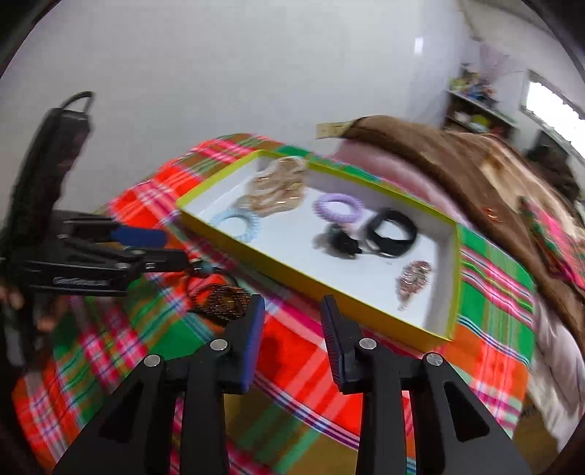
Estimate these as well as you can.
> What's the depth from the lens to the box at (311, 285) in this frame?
That's 16.2 cm.
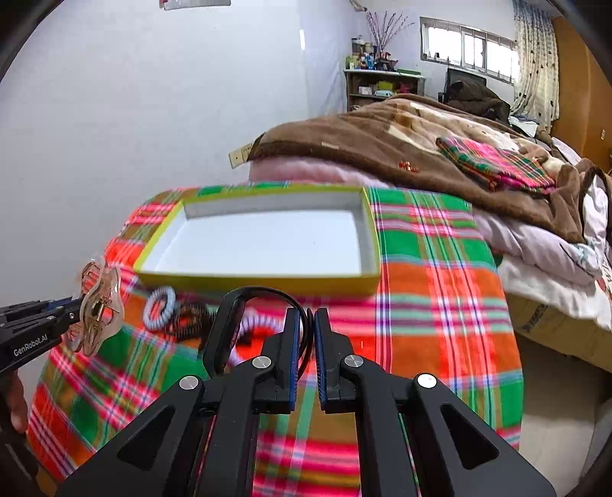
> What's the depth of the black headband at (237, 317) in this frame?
That's 12.7 cm.
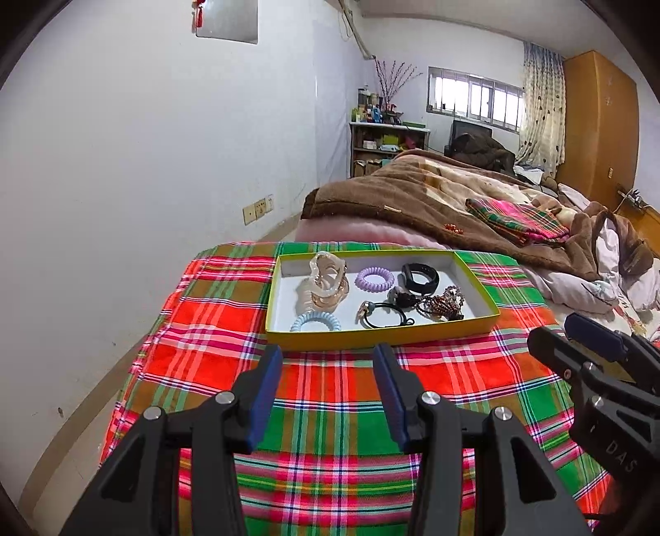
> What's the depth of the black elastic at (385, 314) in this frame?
That's 30.8 cm.
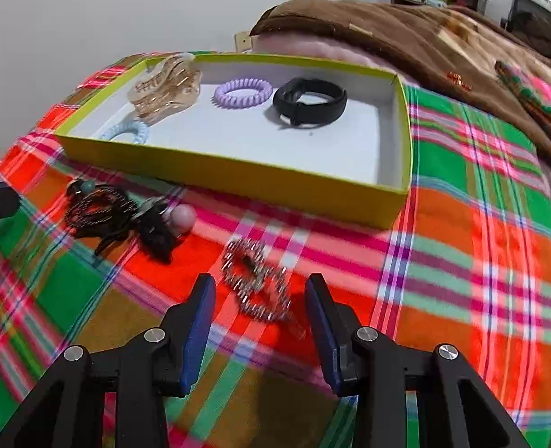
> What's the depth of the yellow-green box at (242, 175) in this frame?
That's 15.0 cm.
